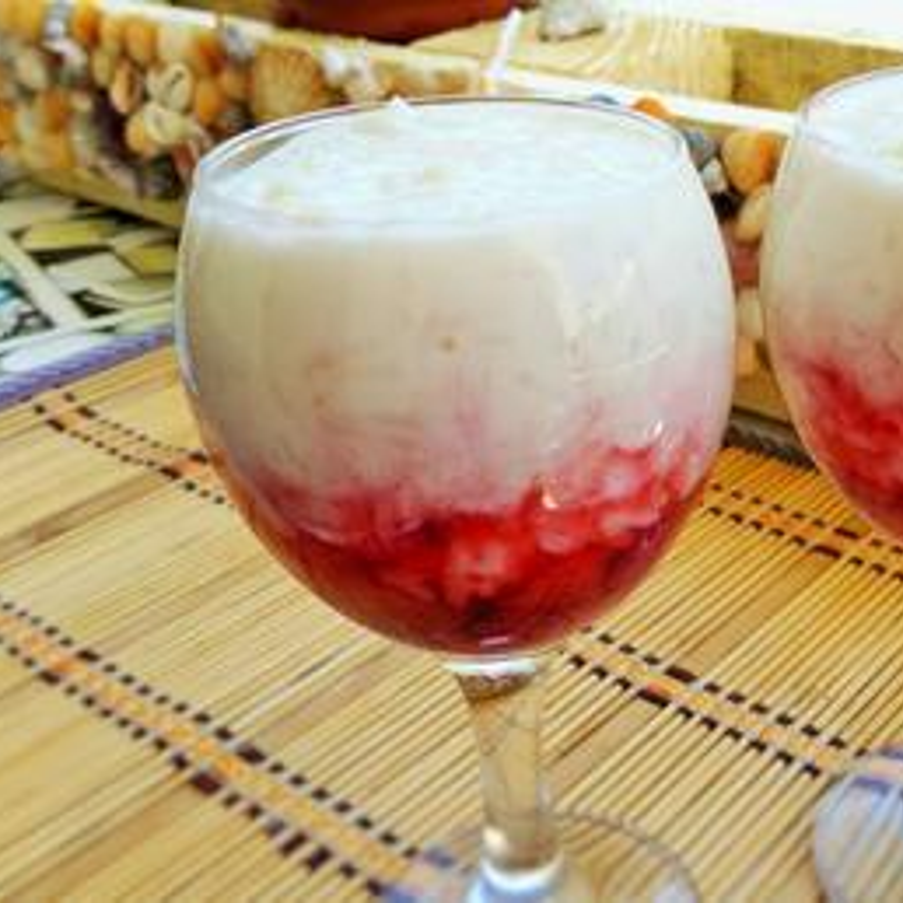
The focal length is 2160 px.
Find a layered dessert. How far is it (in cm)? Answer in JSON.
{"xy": [460, 362], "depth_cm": 32.2}
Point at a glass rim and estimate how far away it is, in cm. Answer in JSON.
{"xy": [372, 106], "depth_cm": 37.0}
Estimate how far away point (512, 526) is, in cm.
33.7
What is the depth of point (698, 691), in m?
0.45
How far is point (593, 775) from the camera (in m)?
0.43
